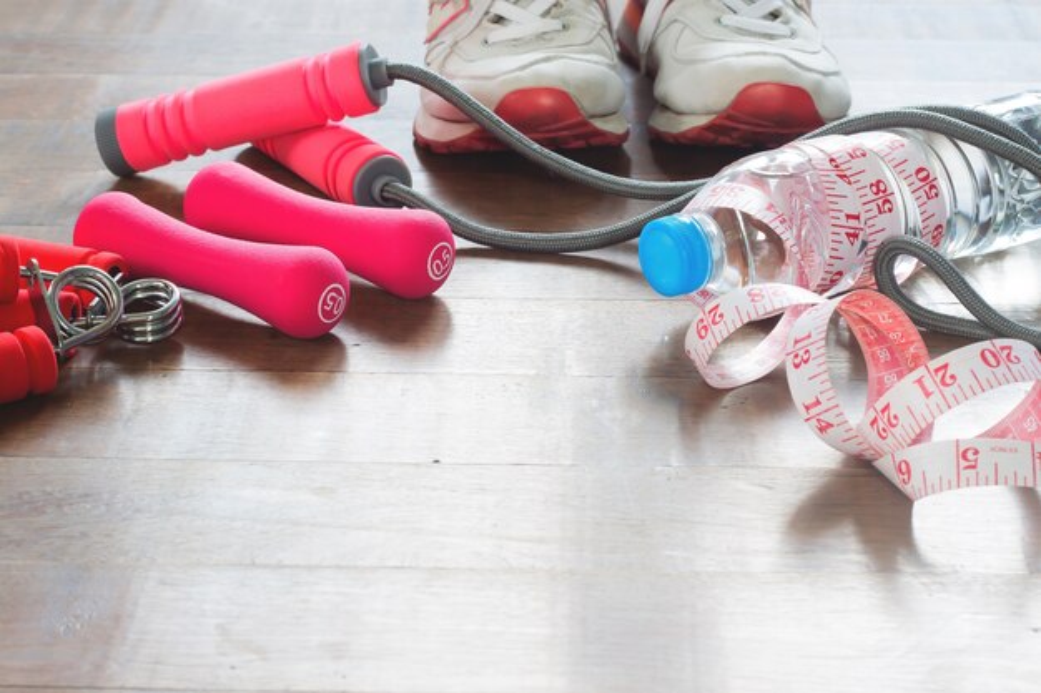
<question>How far back from the lens is the plastic water bottle @ x=843, y=208 in meters? Roughly is fine. Tell me briefly.</question>
<answer>The camera is separated from the plastic water bottle @ x=843, y=208 by 0.90 meters.</answer>
<question>The plastic water bottle @ x=843, y=208 — how wide is it in reality in meters? Roughly is fine. Tell me briefly.</question>
<answer>From the image, the width of the plastic water bottle @ x=843, y=208 is estimated at 0.06 meters.</answer>
<question>Depth reading at the measuring tape @ x=872, y=329 in meters? Roughly is fine. Tell me briefly.</question>
<answer>The range from the camera to the measuring tape @ x=872, y=329 is 0.87 meters.</answer>
